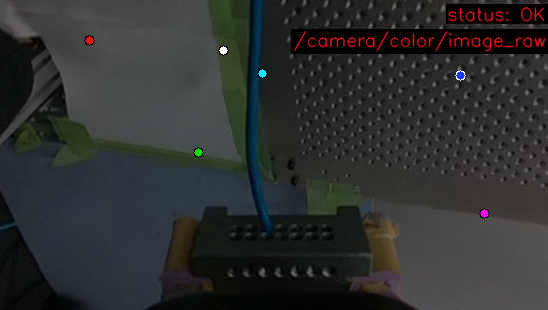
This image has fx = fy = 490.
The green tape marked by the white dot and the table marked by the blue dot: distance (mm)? About 235 mm.
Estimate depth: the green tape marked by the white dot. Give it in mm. About 518 mm.
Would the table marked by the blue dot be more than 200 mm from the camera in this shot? Yes.
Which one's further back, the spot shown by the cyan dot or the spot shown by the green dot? The spot shown by the green dot.
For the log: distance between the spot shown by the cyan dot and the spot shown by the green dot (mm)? About 189 mm.
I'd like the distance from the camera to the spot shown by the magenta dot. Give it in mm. About 578 mm.
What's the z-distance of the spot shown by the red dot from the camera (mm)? About 584 mm.
